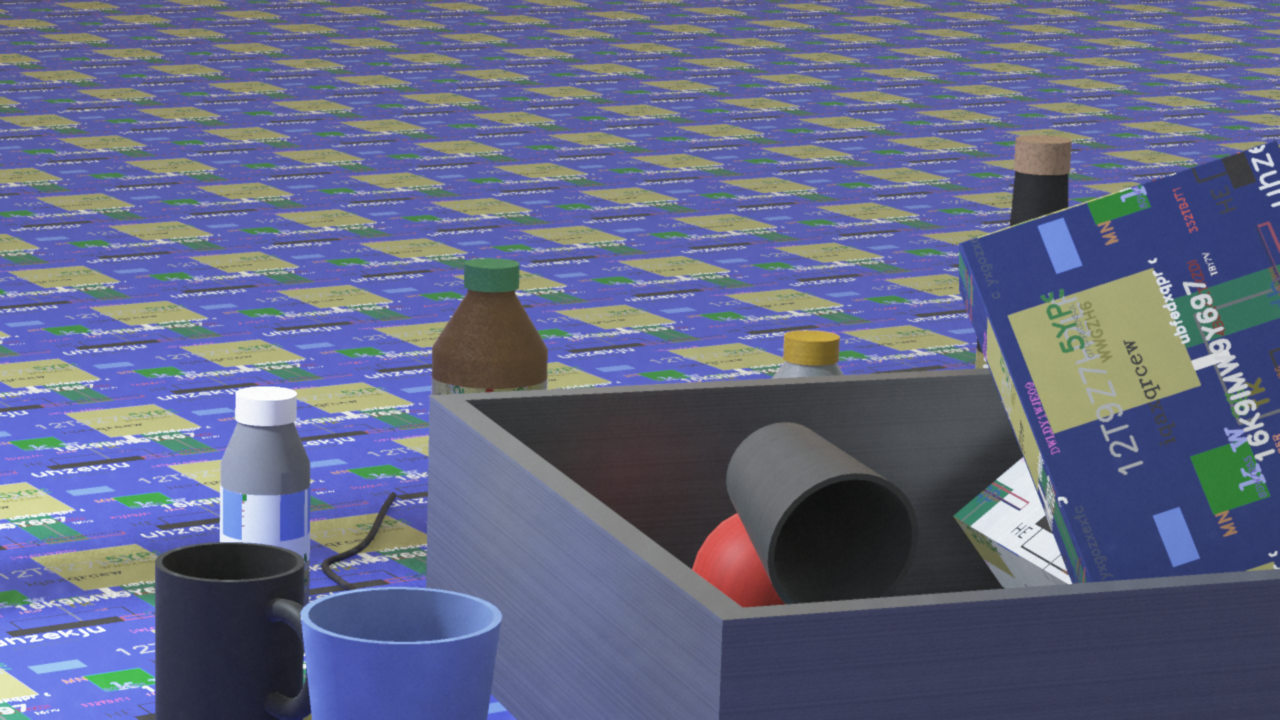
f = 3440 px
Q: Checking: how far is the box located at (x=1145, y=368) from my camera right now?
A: 1.55 m.
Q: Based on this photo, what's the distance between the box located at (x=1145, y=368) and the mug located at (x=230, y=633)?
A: 0.43 m.
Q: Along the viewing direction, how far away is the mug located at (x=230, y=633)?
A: 1.52 m.
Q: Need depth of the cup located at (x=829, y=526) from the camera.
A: 1.58 m.
